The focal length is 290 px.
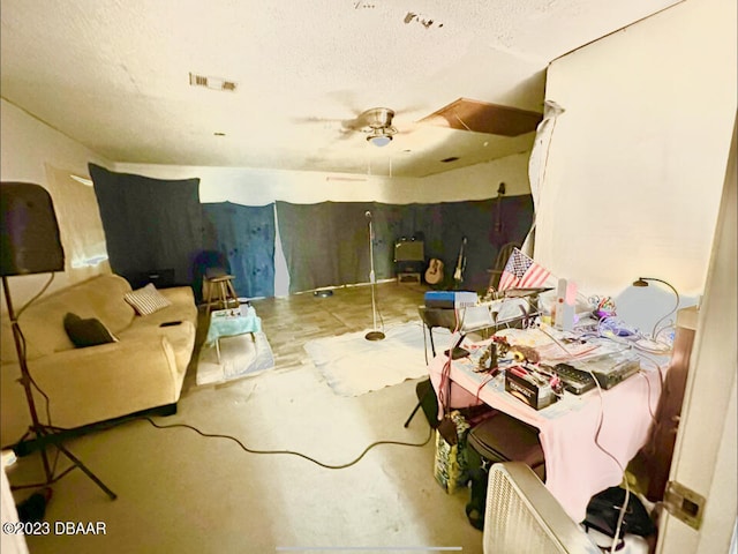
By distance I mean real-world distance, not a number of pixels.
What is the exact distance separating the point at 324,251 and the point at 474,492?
4.14 m

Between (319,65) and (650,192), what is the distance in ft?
5.19

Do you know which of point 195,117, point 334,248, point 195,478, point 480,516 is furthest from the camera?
point 334,248

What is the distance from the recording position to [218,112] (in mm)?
2119

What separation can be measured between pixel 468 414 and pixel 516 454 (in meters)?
0.31

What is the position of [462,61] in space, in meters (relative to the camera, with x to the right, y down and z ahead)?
(0.50, -1.15, 1.56)

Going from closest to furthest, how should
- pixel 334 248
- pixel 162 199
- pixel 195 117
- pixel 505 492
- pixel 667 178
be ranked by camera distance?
1. pixel 505 492
2. pixel 667 178
3. pixel 195 117
4. pixel 162 199
5. pixel 334 248

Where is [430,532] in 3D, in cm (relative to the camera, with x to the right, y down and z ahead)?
(24, 101, 116)

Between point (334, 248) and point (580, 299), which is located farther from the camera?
point (334, 248)

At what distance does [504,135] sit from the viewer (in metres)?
2.96

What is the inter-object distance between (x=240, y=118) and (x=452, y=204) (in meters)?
3.54

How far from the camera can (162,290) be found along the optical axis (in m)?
3.45

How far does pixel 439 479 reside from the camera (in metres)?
1.36

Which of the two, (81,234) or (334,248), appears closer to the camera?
(81,234)

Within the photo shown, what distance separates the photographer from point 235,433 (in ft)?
5.68

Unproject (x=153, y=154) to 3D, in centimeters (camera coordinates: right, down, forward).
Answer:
(-239, -136, 325)

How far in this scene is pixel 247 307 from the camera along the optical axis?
317 cm

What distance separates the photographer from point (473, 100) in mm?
2096

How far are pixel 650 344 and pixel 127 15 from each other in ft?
8.07

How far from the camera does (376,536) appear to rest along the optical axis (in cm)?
115

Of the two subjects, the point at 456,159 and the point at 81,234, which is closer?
the point at 81,234

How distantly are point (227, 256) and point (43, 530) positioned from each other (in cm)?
359

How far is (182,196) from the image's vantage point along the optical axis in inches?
155
